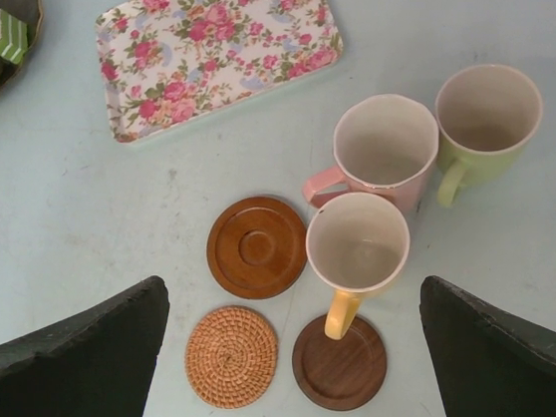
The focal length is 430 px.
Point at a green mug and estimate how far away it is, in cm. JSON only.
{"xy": [487, 98], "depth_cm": 36.8}
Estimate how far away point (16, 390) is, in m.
0.07
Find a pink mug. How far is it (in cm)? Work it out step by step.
Location: (385, 131)
Edge pixels: (334, 143), (428, 174)
Size in pixels = sqrt((428 - 334)^2 + (174 - 143)^2) = 99 px
True size: about 8.0 cm
Distance = focal length * true size / size in pixels = 430 * 8.0 / 99 = 34.7 cm
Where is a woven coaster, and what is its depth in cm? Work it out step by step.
Location: (232, 343)
Edge pixels: (231, 306), (231, 408)
Size in pixels = 408 - 306 = 102 px
True size: about 9.9 cm
Distance = focal length * true size / size in pixels = 430 * 9.9 / 102 = 41.7 cm
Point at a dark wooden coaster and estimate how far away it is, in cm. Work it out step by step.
Location: (338, 365)
Edge pixels: (293, 363), (386, 363)
Size in pixels = 386 - 293 = 93 px
True size: about 8.8 cm
Distance = focal length * true size / size in pixels = 430 * 8.8 / 93 = 40.7 cm
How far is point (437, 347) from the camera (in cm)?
13.0
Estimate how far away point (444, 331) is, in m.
0.12
